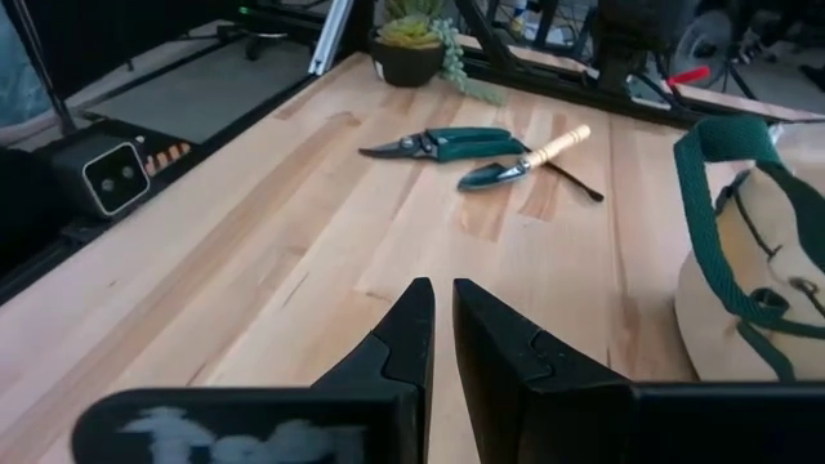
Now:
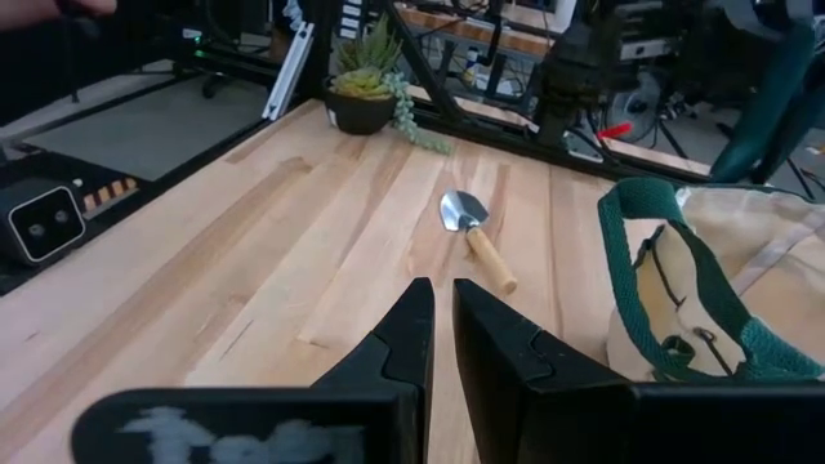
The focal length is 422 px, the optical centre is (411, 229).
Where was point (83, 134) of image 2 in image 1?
[139, 102]
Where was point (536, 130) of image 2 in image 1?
[596, 76]
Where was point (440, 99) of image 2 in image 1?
[491, 46]
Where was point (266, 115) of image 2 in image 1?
[312, 70]
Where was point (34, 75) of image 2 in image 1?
[92, 46]
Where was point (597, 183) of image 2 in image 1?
[662, 132]
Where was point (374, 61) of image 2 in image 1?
[421, 7]
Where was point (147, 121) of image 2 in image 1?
[196, 87]
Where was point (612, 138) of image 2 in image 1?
[681, 83]
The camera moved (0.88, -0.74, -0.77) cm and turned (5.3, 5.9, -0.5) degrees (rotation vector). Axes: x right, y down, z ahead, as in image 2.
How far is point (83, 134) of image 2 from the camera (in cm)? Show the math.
In image 1: (139, 102)
Lens distortion: small
With the camera's turn undone = (139, 102) rotated by (-5.3, -5.9, 0.5) degrees = (82, 133)
Disparity in x = 82 - 83 = -1 px, too small to triangulate
Estimated depth: about 201.4 cm
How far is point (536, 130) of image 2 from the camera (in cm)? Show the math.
In image 1: (596, 76)
Lens distortion: small
With the camera's turn undone = (596, 76) rotated by (-5.3, -5.9, 0.5) degrees = (543, 125)
Disparity in x = 543 - 536 = 7 px, too small to triangulate
Estimated depth: about 60.1 cm
